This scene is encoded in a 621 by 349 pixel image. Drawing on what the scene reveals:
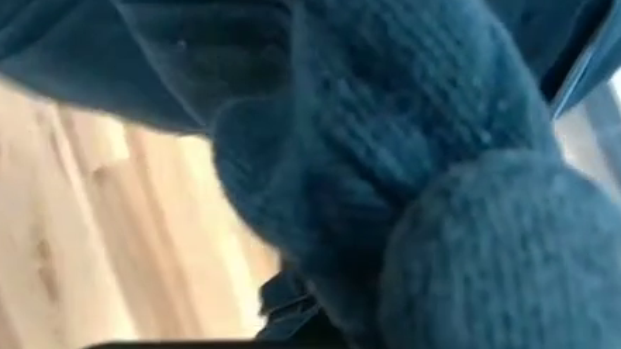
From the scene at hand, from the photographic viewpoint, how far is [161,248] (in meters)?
0.392

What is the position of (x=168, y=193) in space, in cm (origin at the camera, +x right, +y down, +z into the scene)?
(-11.4, 1.5, 39.3)

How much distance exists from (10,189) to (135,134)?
113mm

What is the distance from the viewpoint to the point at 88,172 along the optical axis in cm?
40.3

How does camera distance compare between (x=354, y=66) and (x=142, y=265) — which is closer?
(x=354, y=66)

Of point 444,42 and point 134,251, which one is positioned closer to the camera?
point 444,42

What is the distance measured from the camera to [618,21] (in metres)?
0.209

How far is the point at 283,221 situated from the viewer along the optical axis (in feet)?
0.207

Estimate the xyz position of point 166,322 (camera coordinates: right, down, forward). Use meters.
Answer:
(-0.114, 0.120, 0.389)

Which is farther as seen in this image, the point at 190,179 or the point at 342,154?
the point at 190,179

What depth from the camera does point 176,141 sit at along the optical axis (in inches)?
15.52

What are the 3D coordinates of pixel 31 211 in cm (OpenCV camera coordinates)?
(-22.6, 3.0, 40.7)

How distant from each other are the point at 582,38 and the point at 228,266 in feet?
0.990

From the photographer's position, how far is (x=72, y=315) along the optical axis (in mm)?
399

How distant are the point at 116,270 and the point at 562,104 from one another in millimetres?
356

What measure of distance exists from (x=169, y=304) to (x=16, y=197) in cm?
15.6

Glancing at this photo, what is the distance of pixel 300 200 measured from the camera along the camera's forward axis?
0.062 m

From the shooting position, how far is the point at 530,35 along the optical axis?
25.5 centimetres

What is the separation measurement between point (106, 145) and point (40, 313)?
0.477ft

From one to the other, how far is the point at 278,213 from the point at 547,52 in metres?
0.234

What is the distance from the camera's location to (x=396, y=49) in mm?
55
